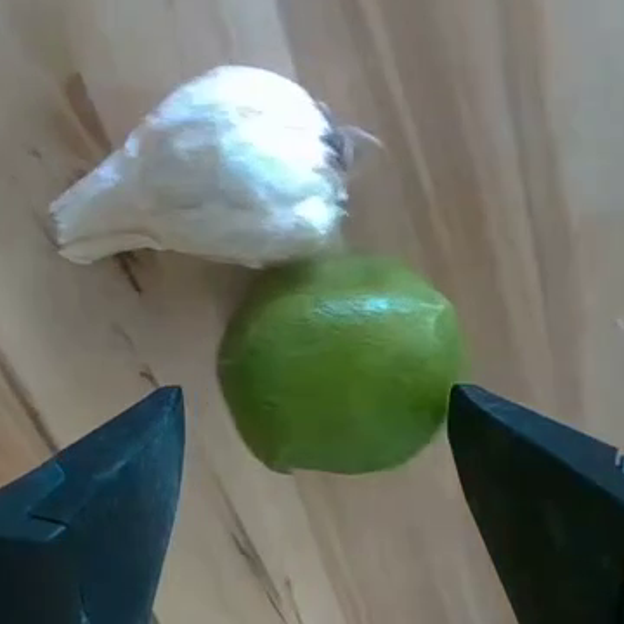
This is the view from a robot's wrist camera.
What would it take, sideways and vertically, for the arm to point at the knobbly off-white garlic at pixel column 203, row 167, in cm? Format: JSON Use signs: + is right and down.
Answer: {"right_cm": -2.2, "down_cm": -4.5}
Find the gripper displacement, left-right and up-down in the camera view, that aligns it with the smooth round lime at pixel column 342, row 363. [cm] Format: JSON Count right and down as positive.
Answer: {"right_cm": 0.2, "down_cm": -1.0}
